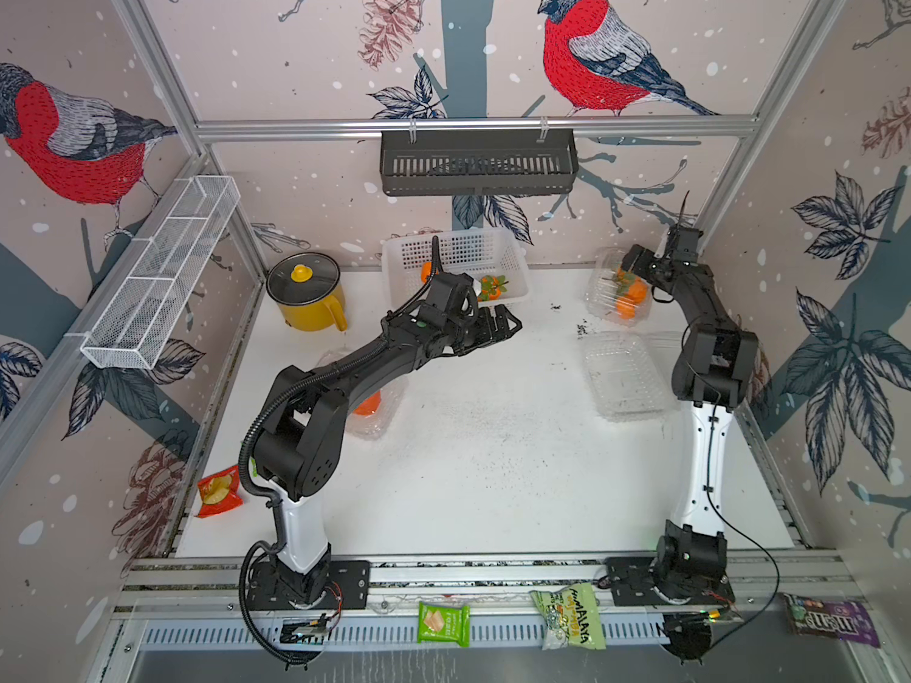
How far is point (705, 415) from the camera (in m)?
0.693
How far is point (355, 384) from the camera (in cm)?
53.9
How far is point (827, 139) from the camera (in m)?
0.765
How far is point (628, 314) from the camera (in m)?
1.073
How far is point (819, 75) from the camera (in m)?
0.840
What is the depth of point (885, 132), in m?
0.650
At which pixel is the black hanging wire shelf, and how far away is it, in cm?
(413, 162), 95.7 cm
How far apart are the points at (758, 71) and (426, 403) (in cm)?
95.3
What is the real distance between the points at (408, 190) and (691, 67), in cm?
61.6
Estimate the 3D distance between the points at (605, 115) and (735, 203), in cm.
39.6
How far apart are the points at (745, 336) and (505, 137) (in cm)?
58.7
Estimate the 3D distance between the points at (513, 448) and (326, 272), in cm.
58.9
